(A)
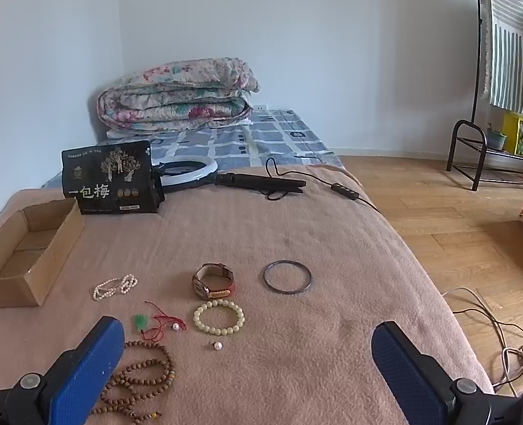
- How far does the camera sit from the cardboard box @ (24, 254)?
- around 453 mm
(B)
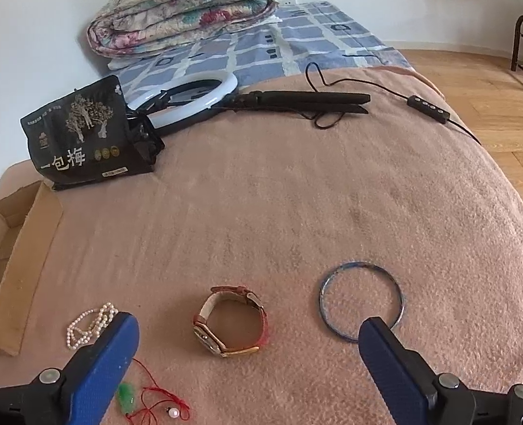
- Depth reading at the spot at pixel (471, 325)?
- around 184 mm
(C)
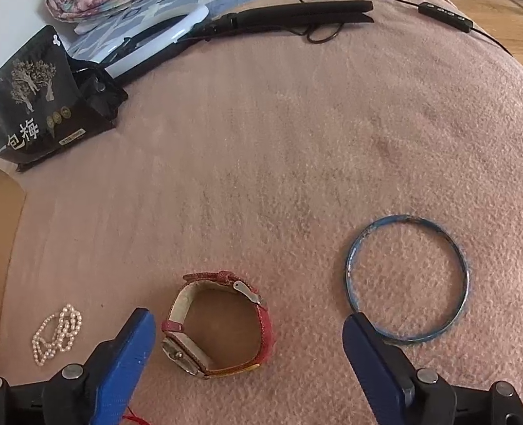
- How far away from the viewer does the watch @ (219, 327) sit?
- around 157 mm
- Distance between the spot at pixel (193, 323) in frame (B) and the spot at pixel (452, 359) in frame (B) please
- around 206 mm
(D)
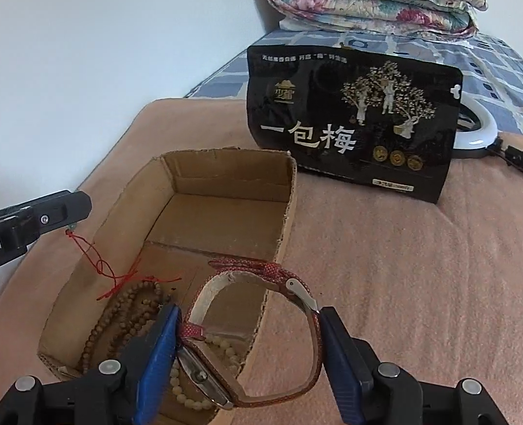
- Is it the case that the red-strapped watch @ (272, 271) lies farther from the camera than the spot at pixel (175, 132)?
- no
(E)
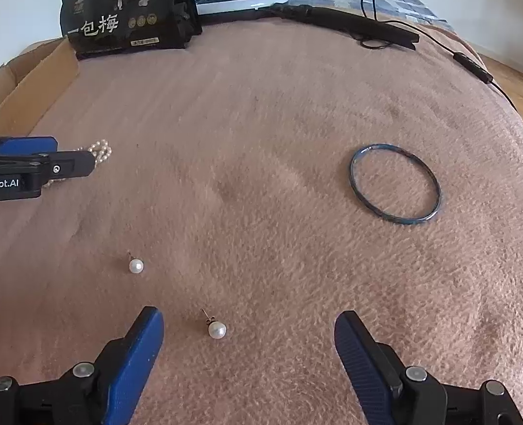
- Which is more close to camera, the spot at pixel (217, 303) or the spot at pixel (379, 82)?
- the spot at pixel (217, 303)
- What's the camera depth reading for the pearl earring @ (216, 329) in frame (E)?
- around 137 mm
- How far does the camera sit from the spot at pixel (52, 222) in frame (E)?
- around 187 mm
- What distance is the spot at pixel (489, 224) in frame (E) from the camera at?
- around 170 mm
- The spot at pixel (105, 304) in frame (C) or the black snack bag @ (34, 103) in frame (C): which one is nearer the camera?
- the spot at pixel (105, 304) in frame (C)
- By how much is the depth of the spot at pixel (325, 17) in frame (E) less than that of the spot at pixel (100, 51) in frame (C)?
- 88 mm
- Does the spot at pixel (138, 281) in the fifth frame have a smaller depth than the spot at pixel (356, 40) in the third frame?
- yes
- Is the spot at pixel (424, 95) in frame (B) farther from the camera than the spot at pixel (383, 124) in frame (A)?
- no
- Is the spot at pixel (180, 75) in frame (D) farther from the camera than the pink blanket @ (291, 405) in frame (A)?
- yes
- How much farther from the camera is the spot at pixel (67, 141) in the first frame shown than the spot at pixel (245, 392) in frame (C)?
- 871 mm
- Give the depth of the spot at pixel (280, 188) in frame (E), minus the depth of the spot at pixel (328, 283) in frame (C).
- 40 mm
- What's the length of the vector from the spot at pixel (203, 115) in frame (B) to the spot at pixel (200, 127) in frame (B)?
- around 21 mm
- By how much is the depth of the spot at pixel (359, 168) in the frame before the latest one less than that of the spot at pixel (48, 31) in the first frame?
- 446 mm
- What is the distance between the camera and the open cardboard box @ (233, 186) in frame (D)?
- around 334 mm
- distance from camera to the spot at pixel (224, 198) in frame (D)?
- around 344 mm
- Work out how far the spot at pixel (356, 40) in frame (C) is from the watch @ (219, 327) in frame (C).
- around 289 mm
